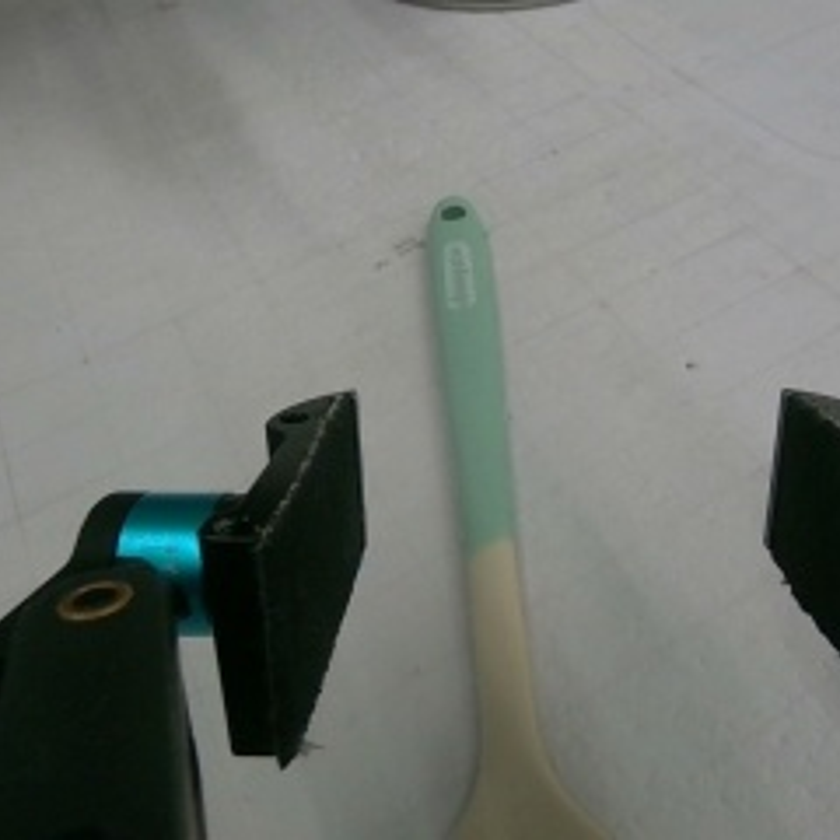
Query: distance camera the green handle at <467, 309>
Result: About 19 cm from the camera.
